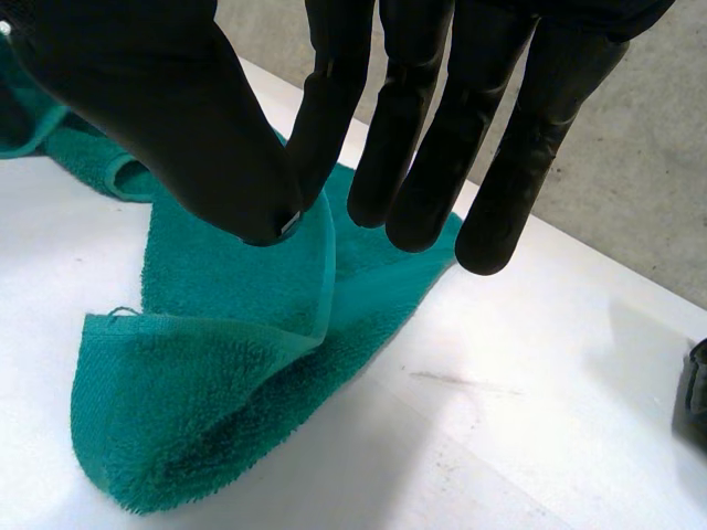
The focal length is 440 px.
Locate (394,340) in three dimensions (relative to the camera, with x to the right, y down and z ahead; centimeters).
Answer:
(2.9, 5.0, 27.6)

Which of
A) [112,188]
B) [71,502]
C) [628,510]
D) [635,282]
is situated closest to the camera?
[71,502]

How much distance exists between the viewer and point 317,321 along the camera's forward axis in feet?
0.816

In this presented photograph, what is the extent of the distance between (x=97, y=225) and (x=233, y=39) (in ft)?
2.495

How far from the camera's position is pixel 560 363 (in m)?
0.326

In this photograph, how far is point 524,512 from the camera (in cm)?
20.3

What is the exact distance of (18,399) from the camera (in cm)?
16.1

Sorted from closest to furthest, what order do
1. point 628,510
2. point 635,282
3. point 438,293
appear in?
point 628,510 → point 438,293 → point 635,282

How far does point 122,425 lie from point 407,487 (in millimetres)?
121

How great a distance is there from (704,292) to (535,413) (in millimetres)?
516

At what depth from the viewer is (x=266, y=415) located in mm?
191

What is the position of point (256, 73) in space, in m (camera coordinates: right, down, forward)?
(-0.173, -0.350, 0.805)

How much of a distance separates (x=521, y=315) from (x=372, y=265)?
140mm

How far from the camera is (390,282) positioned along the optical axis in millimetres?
325

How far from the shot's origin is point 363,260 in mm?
341

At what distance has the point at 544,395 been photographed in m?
0.285

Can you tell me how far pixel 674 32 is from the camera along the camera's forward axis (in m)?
0.547

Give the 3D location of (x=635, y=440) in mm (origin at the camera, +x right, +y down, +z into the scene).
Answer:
(187, 117, 281)

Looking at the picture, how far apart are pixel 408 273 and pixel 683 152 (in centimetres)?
48.6

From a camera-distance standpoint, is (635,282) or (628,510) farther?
(635,282)

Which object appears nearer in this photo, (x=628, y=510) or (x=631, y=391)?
(x=628, y=510)

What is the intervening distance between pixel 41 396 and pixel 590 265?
0.601 metres

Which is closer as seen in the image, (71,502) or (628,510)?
(71,502)
